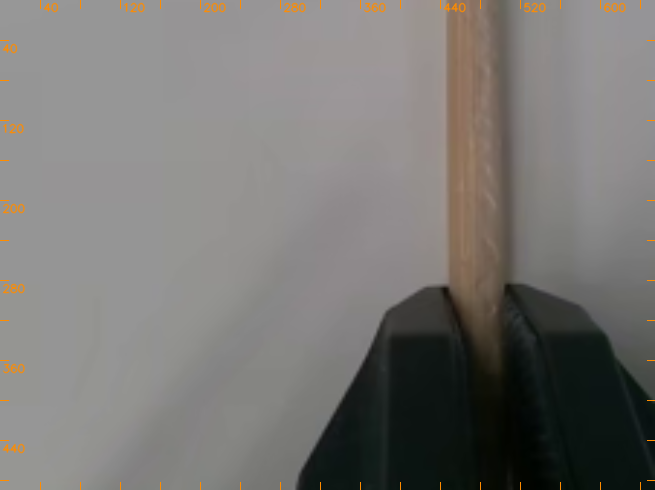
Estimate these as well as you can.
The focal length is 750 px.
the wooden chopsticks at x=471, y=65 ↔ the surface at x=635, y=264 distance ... 0.036 m.
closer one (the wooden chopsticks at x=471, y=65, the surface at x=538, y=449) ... The surface at x=538, y=449.
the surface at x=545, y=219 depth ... 0.104 m.
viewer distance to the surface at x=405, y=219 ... 0.106 m.
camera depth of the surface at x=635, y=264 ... 0.101 m.
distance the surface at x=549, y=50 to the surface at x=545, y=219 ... 0.026 m.
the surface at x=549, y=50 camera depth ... 0.109 m.
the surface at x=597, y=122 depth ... 0.107 m.
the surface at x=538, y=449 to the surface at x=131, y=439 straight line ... 0.055 m.
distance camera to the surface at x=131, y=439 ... 0.099 m.
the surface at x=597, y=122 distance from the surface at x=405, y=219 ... 0.032 m.
